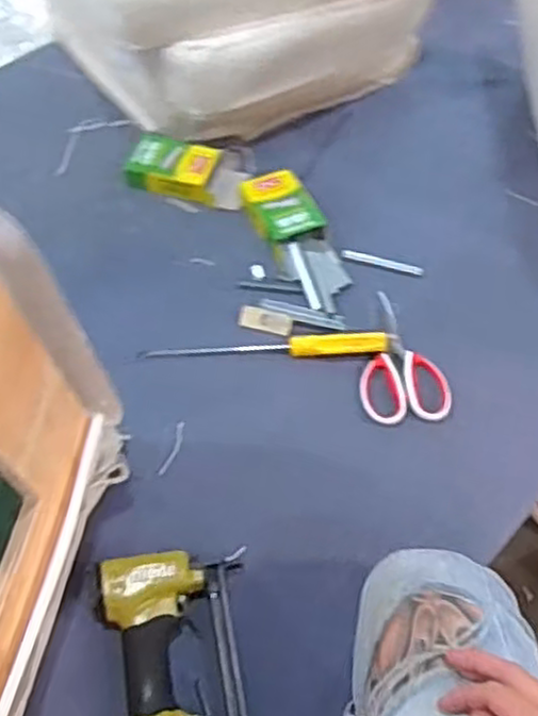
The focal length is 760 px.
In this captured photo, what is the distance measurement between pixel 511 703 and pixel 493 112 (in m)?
0.921

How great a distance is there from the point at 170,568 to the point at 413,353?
0.374 metres

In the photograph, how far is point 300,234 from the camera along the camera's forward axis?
0.985 m

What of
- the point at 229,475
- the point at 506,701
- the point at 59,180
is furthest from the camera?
the point at 59,180

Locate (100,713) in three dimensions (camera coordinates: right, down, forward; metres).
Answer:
(-0.148, 0.314, 0.673)

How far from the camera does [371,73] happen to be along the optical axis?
46.20 inches

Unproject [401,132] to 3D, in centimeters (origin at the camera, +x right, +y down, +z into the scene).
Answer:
(20.1, -34.1, 115.7)

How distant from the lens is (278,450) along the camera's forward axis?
0.825m

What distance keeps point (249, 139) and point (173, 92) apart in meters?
0.126

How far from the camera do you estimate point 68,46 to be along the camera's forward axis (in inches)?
47.52

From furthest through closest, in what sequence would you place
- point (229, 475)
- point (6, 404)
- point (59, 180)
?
1. point (59, 180)
2. point (229, 475)
3. point (6, 404)

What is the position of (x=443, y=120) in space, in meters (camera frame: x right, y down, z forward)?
(0.269, -0.364, 1.171)

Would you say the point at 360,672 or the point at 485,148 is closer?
the point at 360,672

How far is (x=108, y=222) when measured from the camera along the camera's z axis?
101.7 cm

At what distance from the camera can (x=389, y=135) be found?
1152 mm

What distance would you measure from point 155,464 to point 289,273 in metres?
0.310

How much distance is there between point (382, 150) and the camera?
112.6 cm

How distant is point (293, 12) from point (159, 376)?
20.25 inches

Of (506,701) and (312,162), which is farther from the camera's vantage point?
(312,162)

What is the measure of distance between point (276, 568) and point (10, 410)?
0.305 metres

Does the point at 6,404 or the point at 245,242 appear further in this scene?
the point at 245,242

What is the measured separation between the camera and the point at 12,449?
614 mm

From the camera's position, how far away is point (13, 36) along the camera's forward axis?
1552mm
